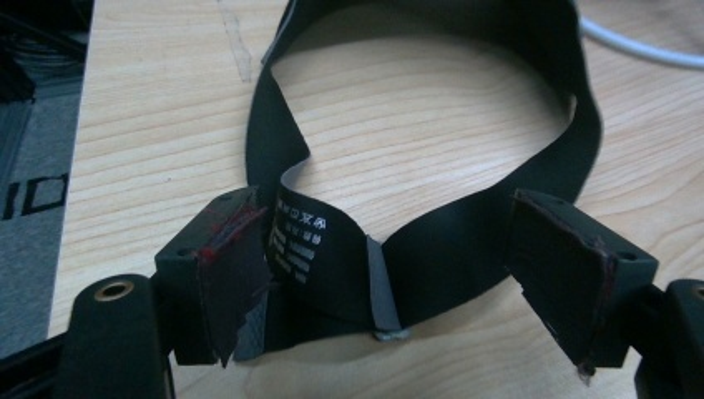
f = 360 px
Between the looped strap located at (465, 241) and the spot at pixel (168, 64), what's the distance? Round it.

About 18 cm.

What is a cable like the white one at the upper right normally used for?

Carrying power or data

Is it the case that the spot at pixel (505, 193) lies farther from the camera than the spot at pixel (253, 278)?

Yes.

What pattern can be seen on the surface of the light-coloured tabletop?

Wood grain

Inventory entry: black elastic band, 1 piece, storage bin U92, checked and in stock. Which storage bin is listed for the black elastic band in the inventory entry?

The band is listed in storage bin U92.

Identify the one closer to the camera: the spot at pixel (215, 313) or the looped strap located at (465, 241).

The spot at pixel (215, 313).

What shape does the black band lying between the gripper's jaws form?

It forms a rounded, closed loop.

